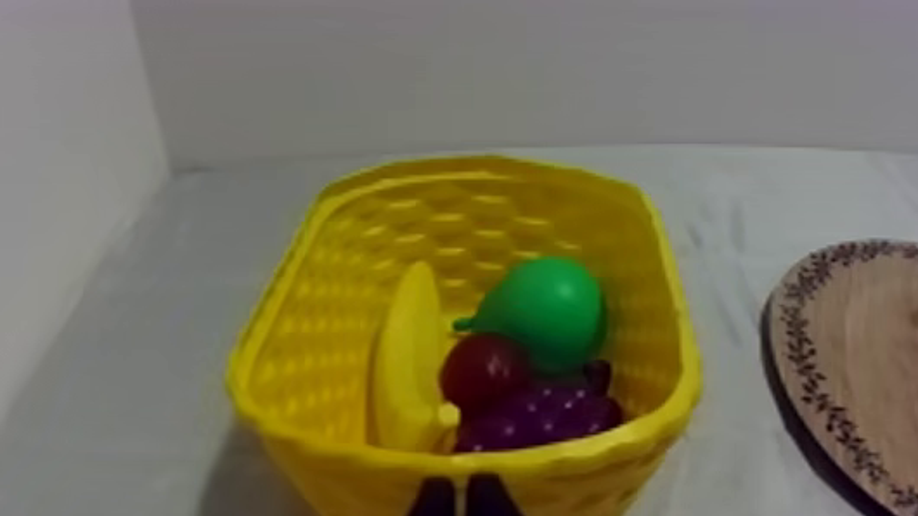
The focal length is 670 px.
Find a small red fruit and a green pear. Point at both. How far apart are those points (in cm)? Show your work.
Small red fruit: at (482, 371), depth ≈ 35.0 cm
Green pear: at (549, 309), depth ≈ 36.0 cm
Difference in the image plane ≈ 5.0 cm
Depth difference = 36.0 - 35.0 = 1.0 cm
Straight-line distance = √(difference in the image plane² + depth difference²) = √(5.0² + 1.0²) = 5.1 cm
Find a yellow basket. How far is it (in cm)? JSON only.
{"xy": [645, 243], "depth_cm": 33.3}
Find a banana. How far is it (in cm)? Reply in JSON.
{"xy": [409, 347], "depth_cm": 38.7}
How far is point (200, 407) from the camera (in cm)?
40.3
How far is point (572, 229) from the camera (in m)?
0.389
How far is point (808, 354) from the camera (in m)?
0.374
